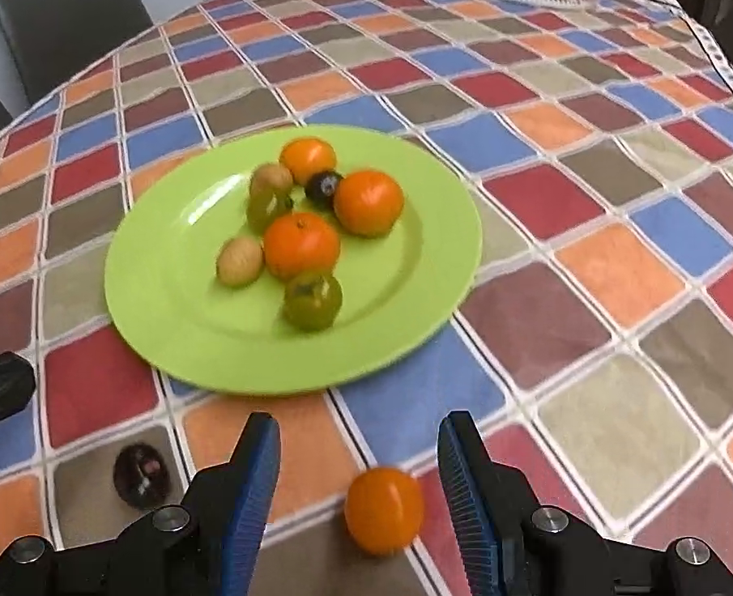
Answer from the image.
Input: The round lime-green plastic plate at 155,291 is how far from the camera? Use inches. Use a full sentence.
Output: The round lime-green plastic plate at 155,291 is at a depth of 10.2 inches.
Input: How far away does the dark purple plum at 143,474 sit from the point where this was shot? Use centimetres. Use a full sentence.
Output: The estimated depth of the dark purple plum at 143,474 from the camera is 18.3 centimetres.
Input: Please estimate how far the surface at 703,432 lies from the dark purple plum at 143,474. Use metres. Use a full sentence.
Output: Measured point to point, the surface at 703,432 and the dark purple plum at 143,474 are 0.260 metres apart.
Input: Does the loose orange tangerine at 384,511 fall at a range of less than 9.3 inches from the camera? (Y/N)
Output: Y
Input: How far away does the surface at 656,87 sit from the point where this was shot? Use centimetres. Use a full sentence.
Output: The z-distance from the camera to the surface at 656,87 is 45.4 centimetres.
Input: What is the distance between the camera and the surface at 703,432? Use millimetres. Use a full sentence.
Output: Along the camera's viewing axis, the surface at 703,432 is 202 millimetres out.
